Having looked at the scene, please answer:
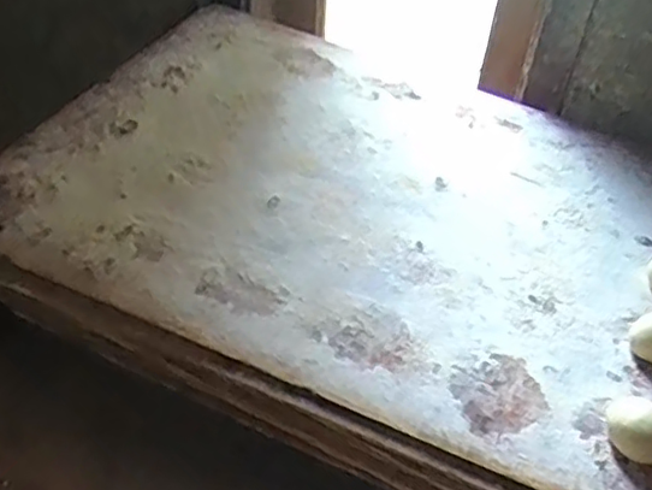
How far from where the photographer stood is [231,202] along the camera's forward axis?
2.092ft

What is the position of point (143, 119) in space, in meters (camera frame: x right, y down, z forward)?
(-0.173, -0.119, 0.721)

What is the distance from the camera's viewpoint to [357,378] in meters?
0.509

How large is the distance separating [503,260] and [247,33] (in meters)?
0.437

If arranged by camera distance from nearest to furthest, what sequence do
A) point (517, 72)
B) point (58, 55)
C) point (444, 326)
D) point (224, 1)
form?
1. point (444, 326)
2. point (517, 72)
3. point (224, 1)
4. point (58, 55)

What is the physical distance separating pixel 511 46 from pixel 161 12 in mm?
459

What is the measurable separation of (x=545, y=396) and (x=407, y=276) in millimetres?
145

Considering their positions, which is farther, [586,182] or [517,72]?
[517,72]

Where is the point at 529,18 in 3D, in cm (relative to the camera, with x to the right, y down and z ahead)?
(21.6, -23.9, 76.8)

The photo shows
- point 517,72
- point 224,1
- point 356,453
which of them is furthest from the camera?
point 224,1

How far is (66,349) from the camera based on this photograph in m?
0.617

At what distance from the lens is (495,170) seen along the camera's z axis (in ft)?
2.276

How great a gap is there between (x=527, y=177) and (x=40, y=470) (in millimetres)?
479

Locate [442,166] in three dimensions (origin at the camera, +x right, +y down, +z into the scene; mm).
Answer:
(109, -73, 682)

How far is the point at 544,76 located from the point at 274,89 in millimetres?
293

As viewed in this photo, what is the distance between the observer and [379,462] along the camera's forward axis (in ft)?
1.590

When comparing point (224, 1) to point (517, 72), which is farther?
point (224, 1)

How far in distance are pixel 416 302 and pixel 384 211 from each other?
4.37 inches

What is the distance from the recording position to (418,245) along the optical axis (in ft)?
1.996

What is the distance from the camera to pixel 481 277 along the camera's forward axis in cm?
58.6

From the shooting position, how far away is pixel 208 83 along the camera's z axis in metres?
0.769

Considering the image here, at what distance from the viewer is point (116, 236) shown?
1.973 feet

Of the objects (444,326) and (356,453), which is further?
(444,326)
